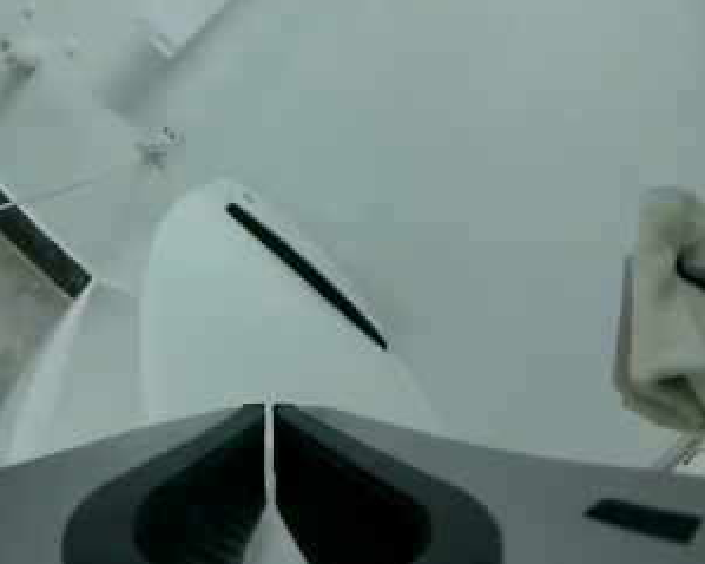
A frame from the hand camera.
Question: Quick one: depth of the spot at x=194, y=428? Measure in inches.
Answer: 3.6 in

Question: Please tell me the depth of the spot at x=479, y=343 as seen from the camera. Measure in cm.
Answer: 92.0 cm

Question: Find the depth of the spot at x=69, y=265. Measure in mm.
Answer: 632 mm

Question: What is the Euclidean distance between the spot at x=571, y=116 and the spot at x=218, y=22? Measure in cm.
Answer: 77.3 cm

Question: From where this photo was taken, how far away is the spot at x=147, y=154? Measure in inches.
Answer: 22.8 in

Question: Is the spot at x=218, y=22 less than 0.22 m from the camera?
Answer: no

